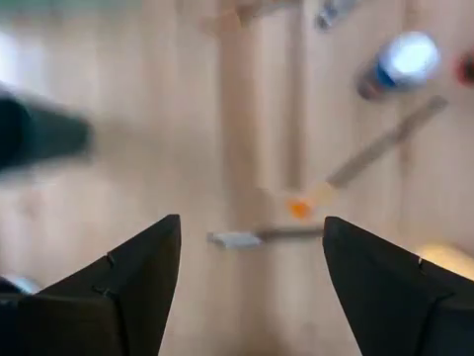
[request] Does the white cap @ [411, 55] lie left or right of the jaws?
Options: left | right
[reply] right
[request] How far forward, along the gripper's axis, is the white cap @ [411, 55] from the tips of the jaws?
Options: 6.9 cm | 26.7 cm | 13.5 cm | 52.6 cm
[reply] 13.5 cm
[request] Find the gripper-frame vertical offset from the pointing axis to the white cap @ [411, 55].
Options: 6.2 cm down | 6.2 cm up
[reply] 6.2 cm up
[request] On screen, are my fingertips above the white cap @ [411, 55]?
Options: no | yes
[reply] no
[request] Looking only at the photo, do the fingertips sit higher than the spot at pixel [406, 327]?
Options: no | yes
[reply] yes
